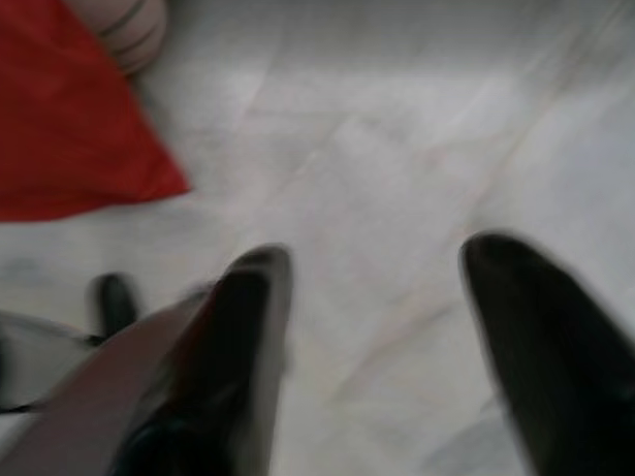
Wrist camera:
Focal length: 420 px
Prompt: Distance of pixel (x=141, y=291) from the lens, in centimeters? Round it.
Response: 65cm

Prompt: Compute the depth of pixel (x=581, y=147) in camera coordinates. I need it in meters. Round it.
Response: 0.61m

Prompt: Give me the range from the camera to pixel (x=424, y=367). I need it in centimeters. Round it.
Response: 65cm

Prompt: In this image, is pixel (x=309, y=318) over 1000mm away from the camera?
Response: no

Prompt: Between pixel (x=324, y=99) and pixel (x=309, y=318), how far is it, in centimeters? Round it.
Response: 33cm

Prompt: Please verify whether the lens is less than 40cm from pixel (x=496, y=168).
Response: no

